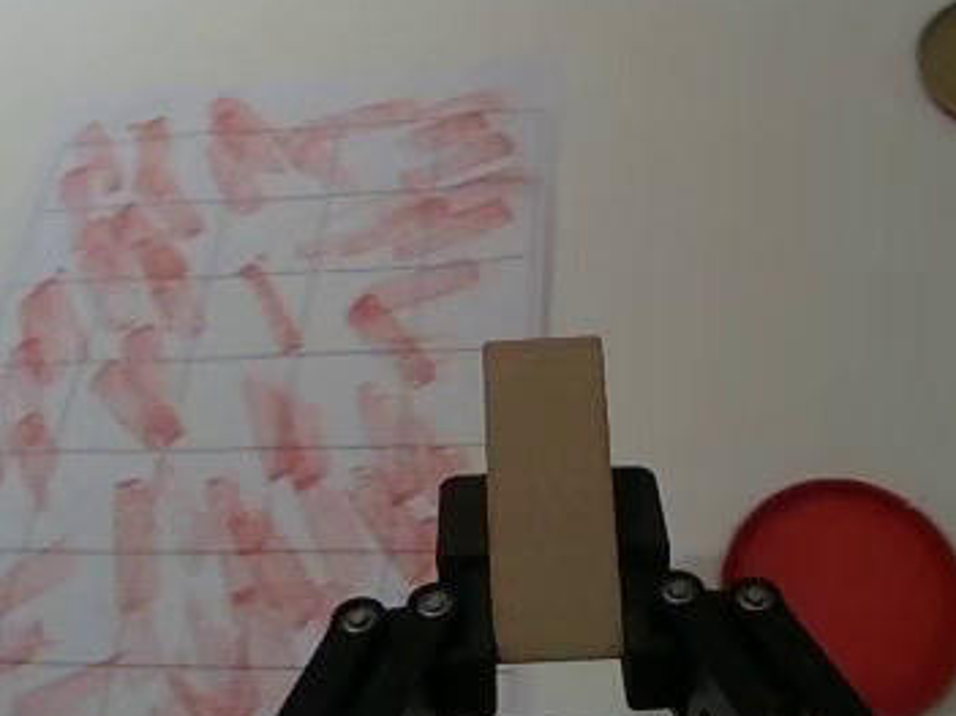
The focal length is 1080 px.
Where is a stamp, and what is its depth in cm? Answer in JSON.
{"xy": [551, 499], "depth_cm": 15.6}
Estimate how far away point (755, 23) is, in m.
0.402
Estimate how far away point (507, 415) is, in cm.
16.2
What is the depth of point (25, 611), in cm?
32.1
